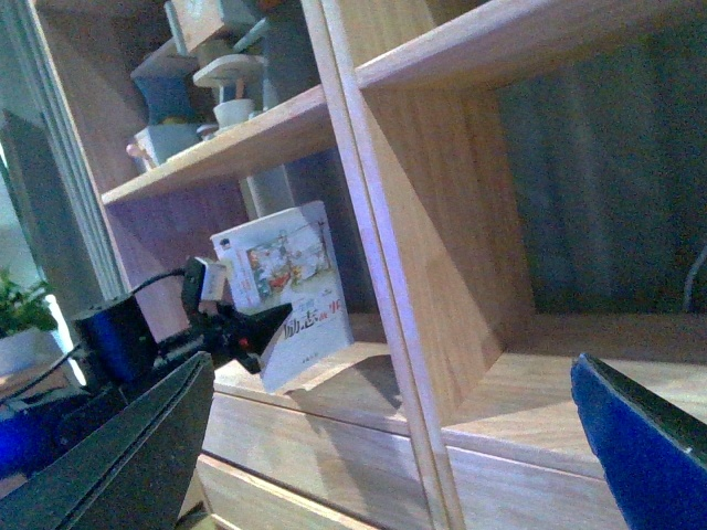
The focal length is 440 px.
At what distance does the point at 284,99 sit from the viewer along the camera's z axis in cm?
56.5

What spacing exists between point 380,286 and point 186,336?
0.20 metres

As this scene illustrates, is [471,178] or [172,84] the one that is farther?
[172,84]

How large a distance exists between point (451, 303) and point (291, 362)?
19.5cm

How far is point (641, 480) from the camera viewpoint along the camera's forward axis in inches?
3.14

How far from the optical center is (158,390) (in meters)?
0.08

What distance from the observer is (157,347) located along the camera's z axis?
41.0 cm

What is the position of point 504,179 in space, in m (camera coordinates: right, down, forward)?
(0.197, -0.118, 0.573)

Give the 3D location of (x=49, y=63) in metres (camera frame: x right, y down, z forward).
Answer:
(-0.531, -0.361, 0.761)

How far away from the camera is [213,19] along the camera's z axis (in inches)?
20.93

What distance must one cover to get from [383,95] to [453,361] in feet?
0.87

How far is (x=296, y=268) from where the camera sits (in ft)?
1.67

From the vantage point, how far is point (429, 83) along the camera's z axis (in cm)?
41.2

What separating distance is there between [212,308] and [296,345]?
10.8cm

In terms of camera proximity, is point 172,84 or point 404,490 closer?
point 404,490

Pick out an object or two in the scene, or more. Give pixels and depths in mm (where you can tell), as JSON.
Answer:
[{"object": "green plant", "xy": [23, 308]}, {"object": "light wood shelf", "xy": [420, 331], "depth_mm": 407}, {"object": "book", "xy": [286, 293], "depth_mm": 499}]

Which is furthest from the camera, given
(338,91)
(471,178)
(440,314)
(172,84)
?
(172,84)

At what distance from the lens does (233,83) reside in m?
0.60
